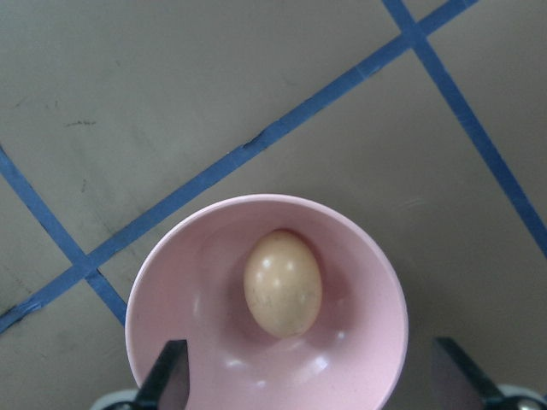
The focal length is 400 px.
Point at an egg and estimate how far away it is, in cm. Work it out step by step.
Pixel: (282, 278)
Endpoints: (273, 230), (291, 336)
Size in the image = sqrt((291 - 273)^2 + (336 - 230)^2) = 108 px
Real size ≈ 5.7 cm
Distance = focal length * real size / size in the image = 400 * 5.7 / 108 = 21.1 cm
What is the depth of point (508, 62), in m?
0.23
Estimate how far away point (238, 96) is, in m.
0.23
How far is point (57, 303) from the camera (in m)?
0.24
